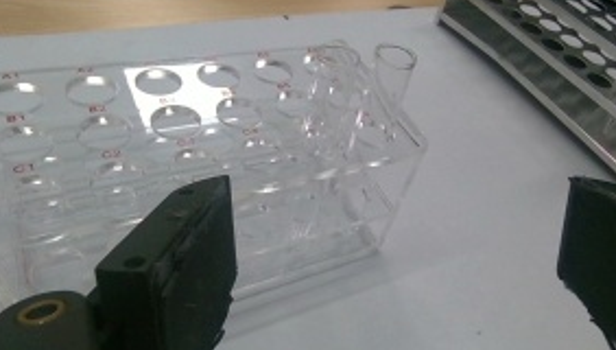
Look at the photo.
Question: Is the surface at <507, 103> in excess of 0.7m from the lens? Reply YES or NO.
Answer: NO.

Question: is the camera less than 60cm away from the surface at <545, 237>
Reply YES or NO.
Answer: YES.

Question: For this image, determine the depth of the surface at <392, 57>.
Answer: It's 16.7cm away.

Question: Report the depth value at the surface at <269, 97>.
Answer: Approximately 19.8cm.

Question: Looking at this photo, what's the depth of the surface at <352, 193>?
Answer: 20.4cm from the camera.

